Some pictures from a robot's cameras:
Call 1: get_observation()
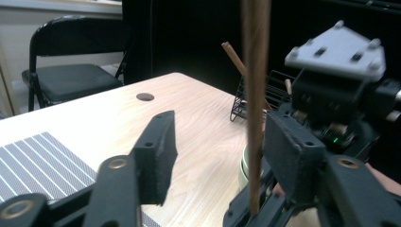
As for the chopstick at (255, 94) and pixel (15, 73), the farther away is pixel (15, 73).
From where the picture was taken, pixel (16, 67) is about 124cm away.
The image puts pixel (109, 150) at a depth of 38cm.
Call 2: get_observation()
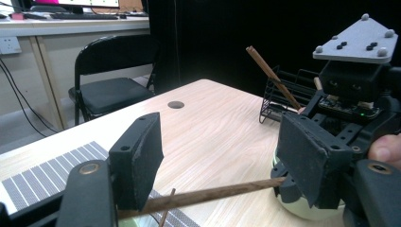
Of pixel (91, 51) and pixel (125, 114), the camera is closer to pixel (125, 114).
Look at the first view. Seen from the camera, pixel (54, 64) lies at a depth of 127cm.
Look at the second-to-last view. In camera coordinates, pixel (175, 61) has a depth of 154cm.
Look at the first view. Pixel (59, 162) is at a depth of 33cm.
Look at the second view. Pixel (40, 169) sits 36cm from the camera.
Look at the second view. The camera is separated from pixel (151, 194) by 33cm.
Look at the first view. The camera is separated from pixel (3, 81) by 120cm.
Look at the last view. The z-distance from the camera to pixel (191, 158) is 42cm.
